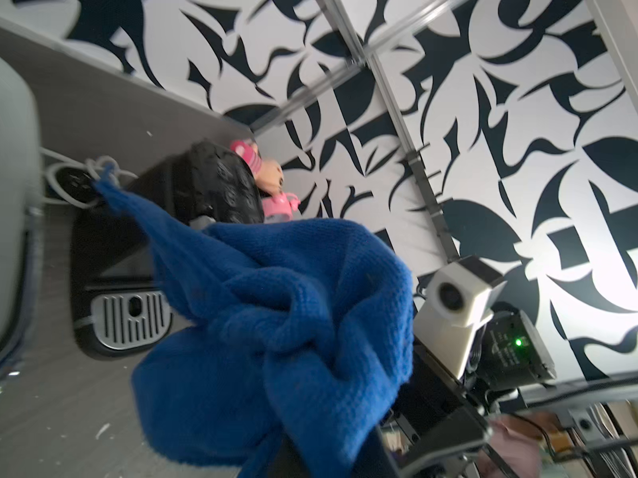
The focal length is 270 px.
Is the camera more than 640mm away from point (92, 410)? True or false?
false
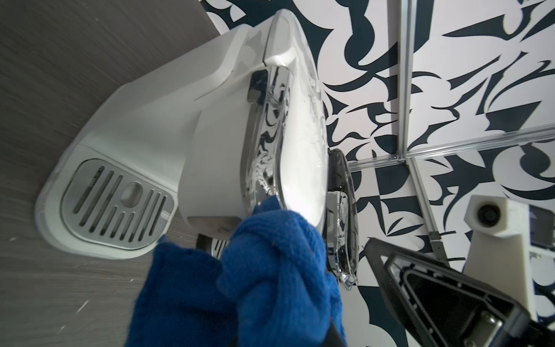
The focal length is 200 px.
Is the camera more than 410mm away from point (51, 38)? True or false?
false
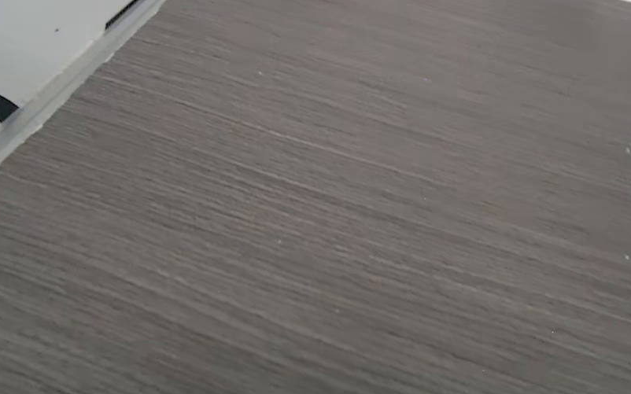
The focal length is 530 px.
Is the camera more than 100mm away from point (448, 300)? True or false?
true
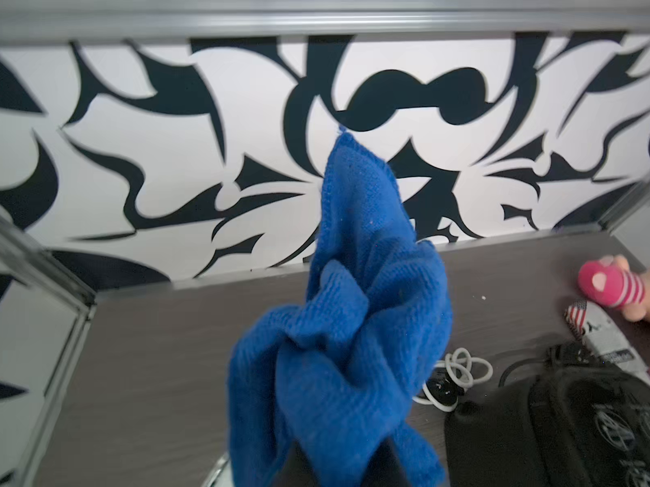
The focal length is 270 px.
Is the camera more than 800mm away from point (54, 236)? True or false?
false
